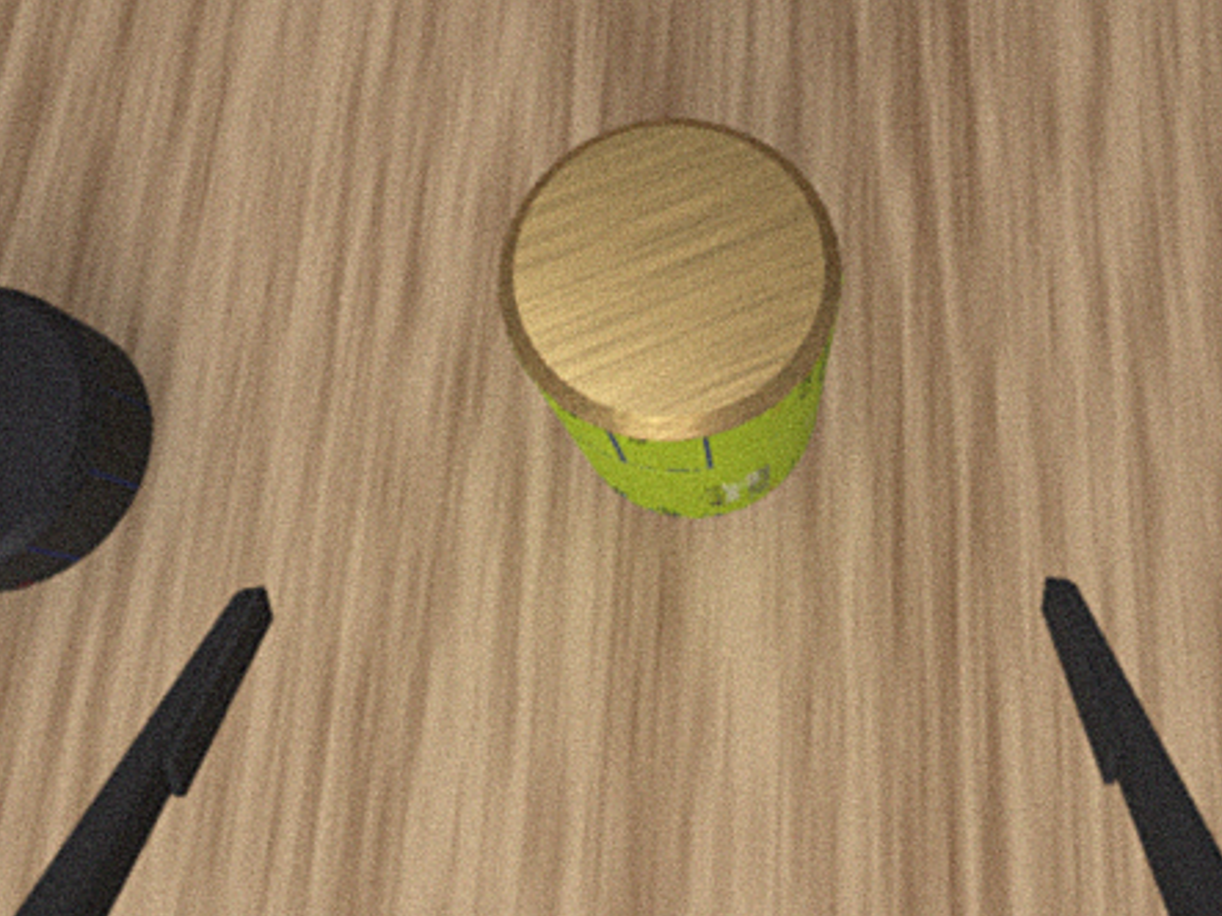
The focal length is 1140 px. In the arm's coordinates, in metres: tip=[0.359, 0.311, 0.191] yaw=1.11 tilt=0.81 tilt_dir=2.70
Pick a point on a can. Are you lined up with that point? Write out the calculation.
Can: at (677, 310)
Going straight down, the gripper lands at: (708, 651)
Error right in the picture ≈ -0.001 m
Error up in the picture ≈ 0.064 m
Picture right, in the arm's axes = (cos(yaw), sin(yaw)) = (cos(1.11), sin(1.11)) = (0.445, 0.896)
Picture up, in the arm's axes = (-sin(yaw), cos(yaw)) = (-0.896, 0.445)
Move = error right × picture right + error up × picture up = -0.001 × (0.445, 0.896) + 0.064 × (-0.896, 0.445) = (-0.058, 0.028) m
New position = tip + move = (0.359, 0.311) + (-0.058, 0.028) = (0.301, 0.339) m
Length of the move = √((-0.058)² + 0.028²) = 0.064 m
Lined up (within 0.02 m)? 0.064 ≥ 0.02, so no
